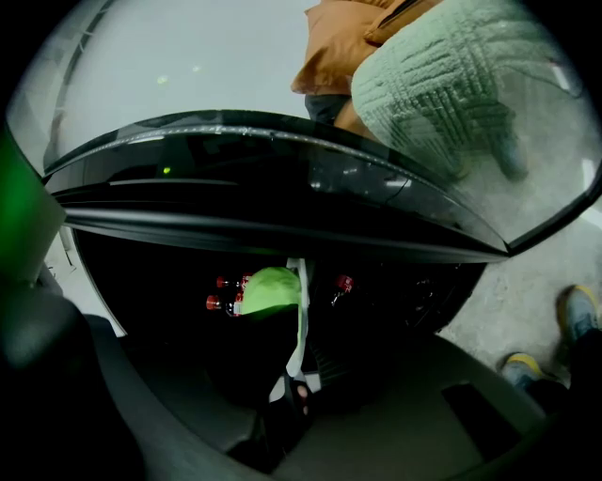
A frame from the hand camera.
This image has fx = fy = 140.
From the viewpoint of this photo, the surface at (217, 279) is 11.9 inches away.
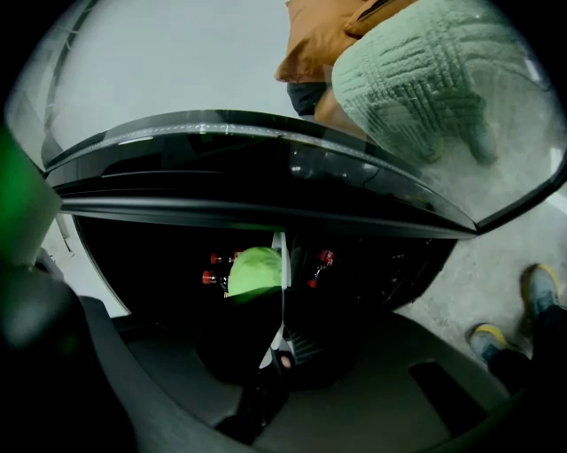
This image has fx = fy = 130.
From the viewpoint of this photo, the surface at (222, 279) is 10.3 inches away.
